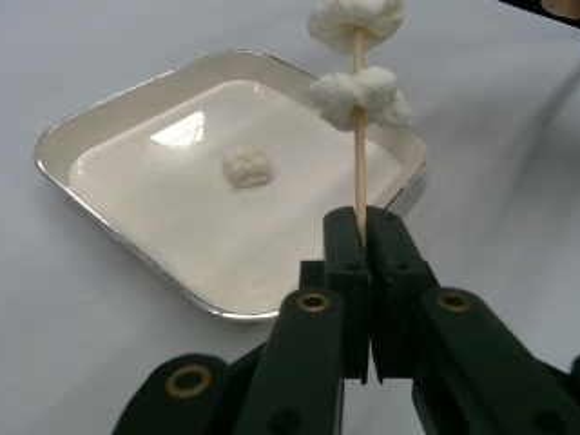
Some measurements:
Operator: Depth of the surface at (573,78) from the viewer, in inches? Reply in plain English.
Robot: The camera sees the surface at (573,78) at a depth of 12 inches.
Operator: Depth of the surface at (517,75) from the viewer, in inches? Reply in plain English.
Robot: The camera sees the surface at (517,75) at a depth of 12 inches.
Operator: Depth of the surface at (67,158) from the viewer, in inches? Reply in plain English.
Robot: The camera sees the surface at (67,158) at a depth of 8 inches.
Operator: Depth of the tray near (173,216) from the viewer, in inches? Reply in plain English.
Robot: The camera sees the tray near (173,216) at a depth of 7 inches.
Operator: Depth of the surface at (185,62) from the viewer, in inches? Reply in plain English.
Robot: The camera sees the surface at (185,62) at a depth of 11 inches.
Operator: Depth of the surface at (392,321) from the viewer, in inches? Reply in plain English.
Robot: The camera sees the surface at (392,321) at a depth of 3 inches.
